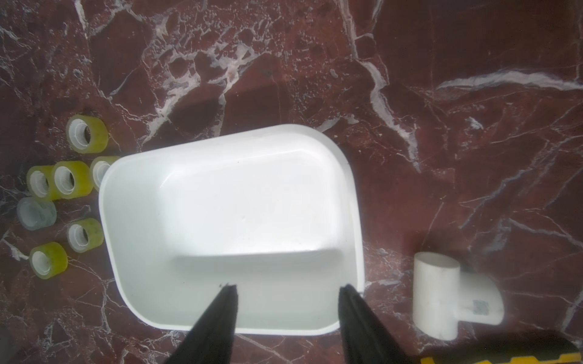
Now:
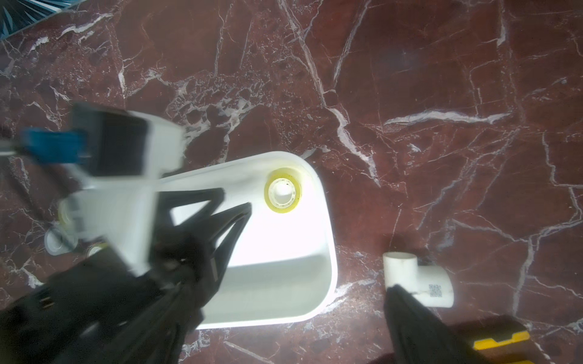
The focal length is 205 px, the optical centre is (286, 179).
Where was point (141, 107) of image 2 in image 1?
[110, 52]
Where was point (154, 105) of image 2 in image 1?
[126, 50]
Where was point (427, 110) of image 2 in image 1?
[503, 70]
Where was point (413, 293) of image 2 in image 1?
[451, 307]
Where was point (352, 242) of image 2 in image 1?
[375, 237]
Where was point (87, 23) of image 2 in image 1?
out of view
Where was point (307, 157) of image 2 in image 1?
[327, 130]
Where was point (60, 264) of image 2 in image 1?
[41, 238]
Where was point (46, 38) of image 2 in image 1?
out of view
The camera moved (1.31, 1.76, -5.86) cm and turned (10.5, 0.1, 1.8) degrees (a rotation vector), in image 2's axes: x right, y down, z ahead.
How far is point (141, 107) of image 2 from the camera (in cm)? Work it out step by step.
Same point in image 1: (110, 52)
Lens distortion: small, but non-square pixels can throw off triangulation
Estimated depth ≈ 33.7 cm
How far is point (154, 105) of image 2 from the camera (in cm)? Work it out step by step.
Same point in image 1: (126, 50)
Lens distortion: small, but non-square pixels can throw off triangulation
Estimated depth ≈ 33.2 cm
